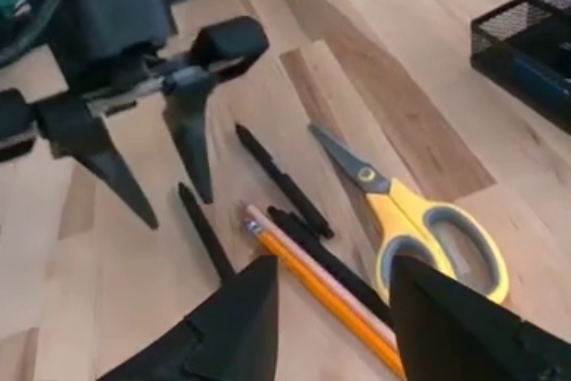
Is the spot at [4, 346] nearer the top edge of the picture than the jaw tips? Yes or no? No.
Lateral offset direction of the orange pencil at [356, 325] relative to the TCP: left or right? Looks like right.
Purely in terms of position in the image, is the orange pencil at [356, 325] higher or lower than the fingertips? The orange pencil at [356, 325] is lower in the image.
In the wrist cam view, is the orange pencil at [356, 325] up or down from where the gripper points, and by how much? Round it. Moving 10 cm down aligns it.
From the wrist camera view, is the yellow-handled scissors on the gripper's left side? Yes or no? No.
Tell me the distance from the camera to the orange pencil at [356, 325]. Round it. Close to 27 cm.
